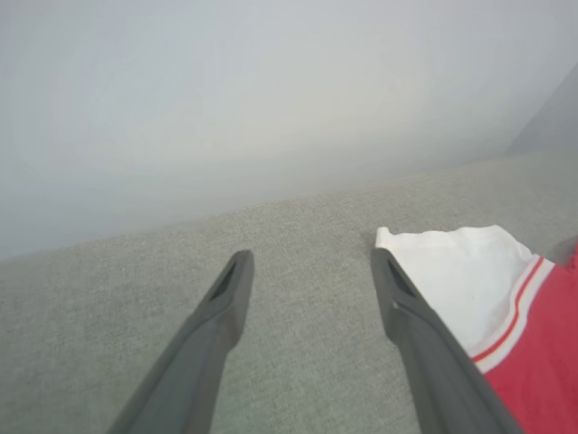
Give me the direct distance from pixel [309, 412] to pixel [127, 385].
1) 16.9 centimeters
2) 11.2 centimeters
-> 2)
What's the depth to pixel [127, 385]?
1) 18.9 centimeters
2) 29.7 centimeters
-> 1)
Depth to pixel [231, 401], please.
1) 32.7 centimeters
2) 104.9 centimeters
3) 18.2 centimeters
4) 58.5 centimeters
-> 3)
